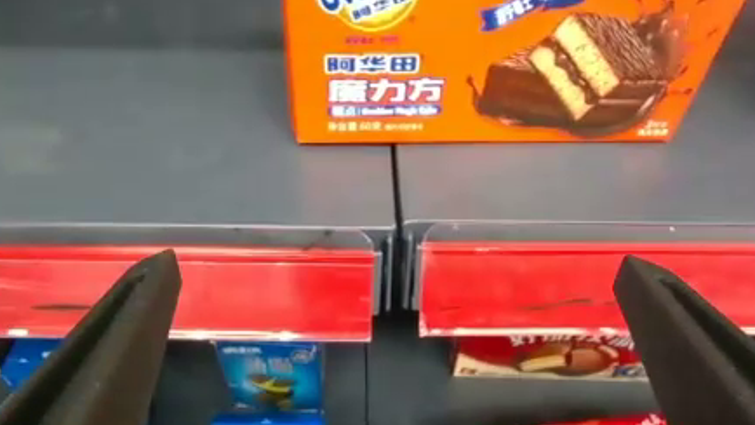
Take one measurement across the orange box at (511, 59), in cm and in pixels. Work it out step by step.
Actual size ≈ 17.5 cm
Edges: (289, 59), (712, 59)
Size in pixels = 712 − 289 = 423 px
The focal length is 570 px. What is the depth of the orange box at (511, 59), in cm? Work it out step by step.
Distance = focal length × actual size / size in pixels = 570 × 17.5 / 423 = 23.6 cm
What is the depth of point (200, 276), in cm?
23.1
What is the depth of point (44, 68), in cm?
30.6
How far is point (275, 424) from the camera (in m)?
0.49
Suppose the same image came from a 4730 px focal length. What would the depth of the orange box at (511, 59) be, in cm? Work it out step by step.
Distance = focal length × actual size / size in pixels = 4730 × 17.5 / 423 = 195.7 cm
